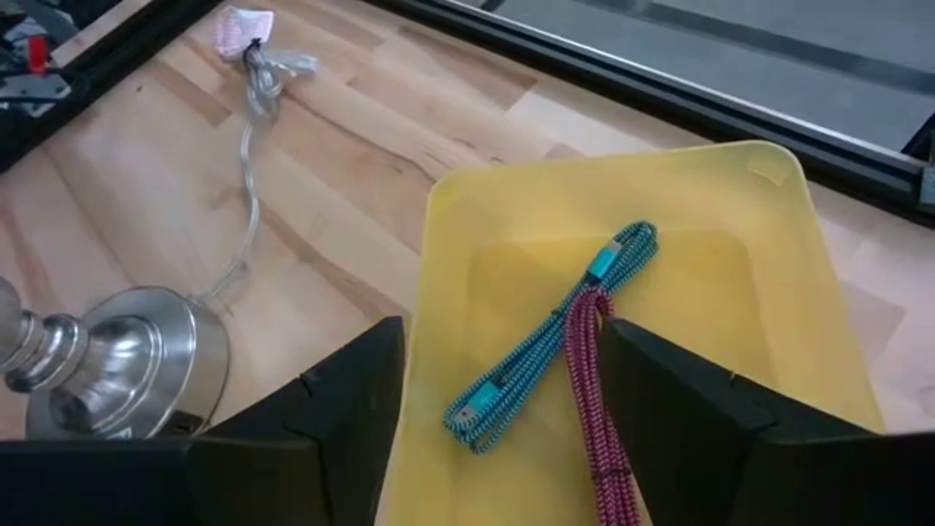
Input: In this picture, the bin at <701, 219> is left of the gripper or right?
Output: right
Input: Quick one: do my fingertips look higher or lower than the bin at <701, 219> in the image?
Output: lower
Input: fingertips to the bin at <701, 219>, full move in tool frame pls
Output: right: 133 mm; down: 21 mm; forward: 181 mm
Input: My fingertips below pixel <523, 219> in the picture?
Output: yes
